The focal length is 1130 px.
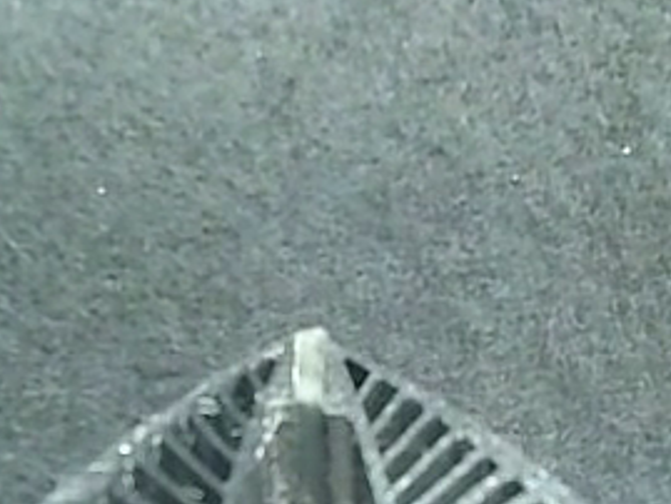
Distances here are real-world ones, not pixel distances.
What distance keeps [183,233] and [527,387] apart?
50 millimetres

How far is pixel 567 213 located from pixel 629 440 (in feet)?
0.105

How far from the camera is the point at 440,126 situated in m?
0.154

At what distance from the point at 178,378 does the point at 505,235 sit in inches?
1.85

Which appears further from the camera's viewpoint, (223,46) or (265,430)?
(223,46)

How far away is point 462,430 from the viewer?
0.355ft

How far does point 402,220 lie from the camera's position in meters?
0.151

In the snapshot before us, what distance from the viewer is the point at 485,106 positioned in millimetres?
155

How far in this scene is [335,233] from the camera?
149mm

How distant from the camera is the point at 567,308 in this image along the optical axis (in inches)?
6.01

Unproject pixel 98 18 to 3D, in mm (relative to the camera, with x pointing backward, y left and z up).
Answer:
(-148, 30, 30)

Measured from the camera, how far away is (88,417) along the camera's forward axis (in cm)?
14.1

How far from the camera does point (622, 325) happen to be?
0.504 ft

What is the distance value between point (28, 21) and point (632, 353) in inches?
3.57

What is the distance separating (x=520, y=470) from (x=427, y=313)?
50mm

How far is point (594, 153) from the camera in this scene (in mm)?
156

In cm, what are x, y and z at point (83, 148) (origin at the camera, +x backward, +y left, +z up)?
(-14.5, 3.2, 1.3)

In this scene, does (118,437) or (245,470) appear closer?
(245,470)

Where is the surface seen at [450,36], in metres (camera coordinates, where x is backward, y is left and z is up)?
(-0.156, -0.016, 0.030)

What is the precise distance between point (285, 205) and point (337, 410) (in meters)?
0.040
